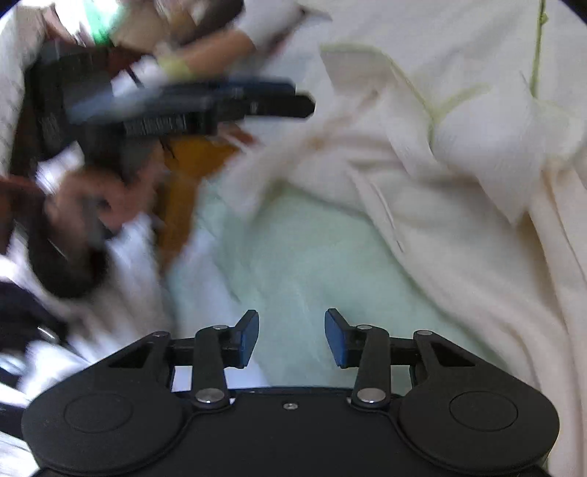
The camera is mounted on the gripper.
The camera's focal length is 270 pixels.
What's the camera-distance offset of the surface at (350, 345) beyond the surface at (245, 458)? A rough figure will do. Answer: About 2 inches.
the surface at (352, 354) vs the surface at (278, 62), which is further away Answer: The surface at (278, 62) is the farther one.
How far does the camera sit from the surface at (389, 43)? A rough figure will do. Answer: Somewhere near 7 inches.
Give the 3D distance separating the surface at (219, 374) and the surface at (245, 458). A rough figure will do. Answer: Looks like 1 inch.
